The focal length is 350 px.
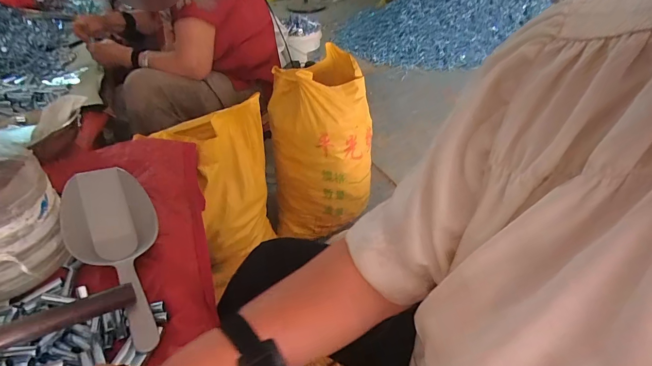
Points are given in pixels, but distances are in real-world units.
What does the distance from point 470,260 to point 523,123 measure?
0.10m

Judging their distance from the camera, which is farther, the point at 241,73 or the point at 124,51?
the point at 241,73

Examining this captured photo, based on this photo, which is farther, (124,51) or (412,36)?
(412,36)

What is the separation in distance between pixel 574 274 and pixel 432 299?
0.380ft

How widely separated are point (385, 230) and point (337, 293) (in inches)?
3.00

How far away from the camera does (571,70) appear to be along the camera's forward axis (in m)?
0.20

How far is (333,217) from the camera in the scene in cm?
102.0

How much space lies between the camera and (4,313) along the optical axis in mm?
404

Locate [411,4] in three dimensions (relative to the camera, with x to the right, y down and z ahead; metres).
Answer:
(0.527, -1.103, 2.174)

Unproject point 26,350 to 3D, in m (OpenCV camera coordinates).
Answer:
(-0.304, 0.170, 0.357)

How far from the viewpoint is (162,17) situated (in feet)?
2.76

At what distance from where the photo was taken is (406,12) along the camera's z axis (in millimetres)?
2173

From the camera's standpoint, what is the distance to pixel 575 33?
0.20m

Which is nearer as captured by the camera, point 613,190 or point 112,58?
point 613,190

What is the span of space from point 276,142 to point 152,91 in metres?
0.32

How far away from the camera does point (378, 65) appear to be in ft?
6.92

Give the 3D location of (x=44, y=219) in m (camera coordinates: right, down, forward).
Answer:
(-0.338, 0.044, 0.423)

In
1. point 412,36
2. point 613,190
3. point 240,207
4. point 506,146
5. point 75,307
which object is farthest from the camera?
point 412,36

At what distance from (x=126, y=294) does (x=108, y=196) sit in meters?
0.18

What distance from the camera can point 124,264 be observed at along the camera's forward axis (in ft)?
1.45

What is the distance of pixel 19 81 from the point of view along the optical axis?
76.4 centimetres

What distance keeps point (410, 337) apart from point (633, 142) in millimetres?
349

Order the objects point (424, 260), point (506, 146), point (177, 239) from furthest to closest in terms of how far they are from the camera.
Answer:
point (177, 239), point (424, 260), point (506, 146)
